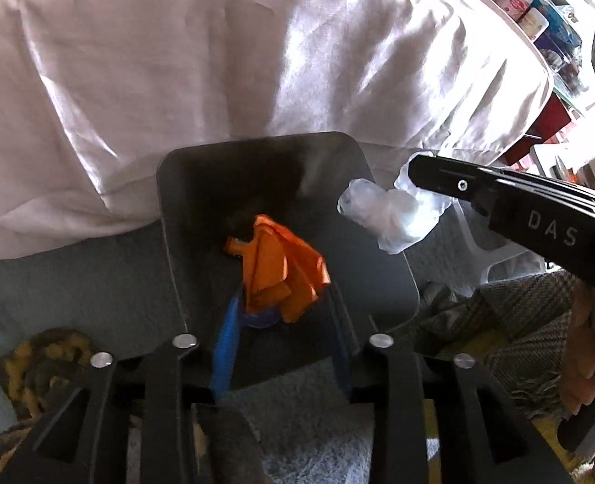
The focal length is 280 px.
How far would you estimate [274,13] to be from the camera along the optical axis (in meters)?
0.124

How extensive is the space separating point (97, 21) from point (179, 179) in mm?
137

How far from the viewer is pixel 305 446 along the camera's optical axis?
14.32 inches

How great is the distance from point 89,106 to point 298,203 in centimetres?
17.9

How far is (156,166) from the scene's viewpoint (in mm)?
218

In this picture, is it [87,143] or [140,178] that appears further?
[140,178]

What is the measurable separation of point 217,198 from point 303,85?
0.111m

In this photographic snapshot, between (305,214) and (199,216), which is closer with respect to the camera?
(199,216)

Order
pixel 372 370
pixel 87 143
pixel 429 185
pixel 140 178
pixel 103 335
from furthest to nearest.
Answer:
pixel 103 335, pixel 140 178, pixel 87 143, pixel 429 185, pixel 372 370

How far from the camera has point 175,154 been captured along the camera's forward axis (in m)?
0.210

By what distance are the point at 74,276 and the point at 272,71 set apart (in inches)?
15.77

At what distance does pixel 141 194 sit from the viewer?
23.9 centimetres

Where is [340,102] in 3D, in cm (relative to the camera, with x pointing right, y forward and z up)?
(3.8, 22.2, 12.0)

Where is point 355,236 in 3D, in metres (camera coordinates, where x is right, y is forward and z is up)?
(0.049, 0.236, 0.004)

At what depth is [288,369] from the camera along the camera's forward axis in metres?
0.188

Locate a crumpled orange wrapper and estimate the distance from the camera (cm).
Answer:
(279,275), 10.6 cm

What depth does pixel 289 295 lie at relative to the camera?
109mm

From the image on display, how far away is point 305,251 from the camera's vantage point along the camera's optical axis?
0.108 metres
